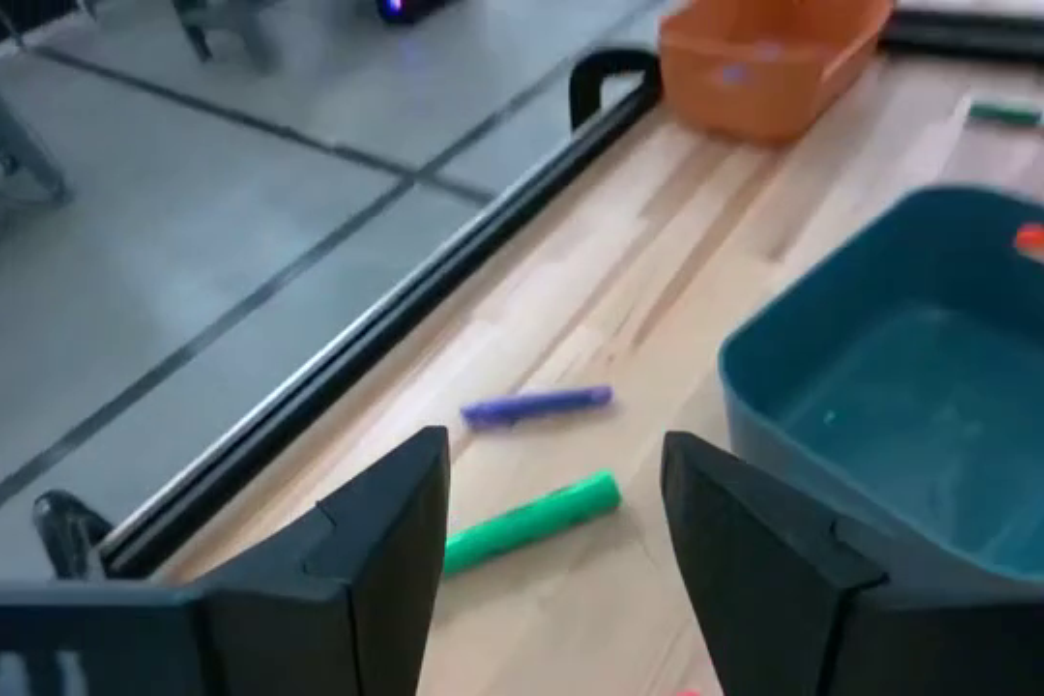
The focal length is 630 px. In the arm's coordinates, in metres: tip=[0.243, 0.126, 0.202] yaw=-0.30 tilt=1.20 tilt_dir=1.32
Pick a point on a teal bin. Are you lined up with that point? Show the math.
Teal bin: at (932, 418)
Going straight down, the gripper lands: below the picture
Offset right in the picture ≈ 0.189 m
Offset up in the picture ≈ 0.151 m
Picture right, in the arm's axes = (cos(yaw), sin(yaw)) = (cos(-0.30), sin(-0.30)) = (0.955, -0.296)
Picture up, in the arm's axes = (-sin(yaw), cos(yaw)) = (0.296, 0.955)
Move = offset right * picture right + offset up * picture up = 0.189 * (0.955, -0.296) + 0.151 * (0.296, 0.955) = (0.225, 0.088) m
New position = tip + move = (0.243, 0.126) + (0.225, 0.088) = (0.468, 0.214) m
Distance to move = sqrt(0.225^2 + 0.088^2) = 0.242 m
Lined up (within 0.02 m)? 0.242 >= 0.02, so no
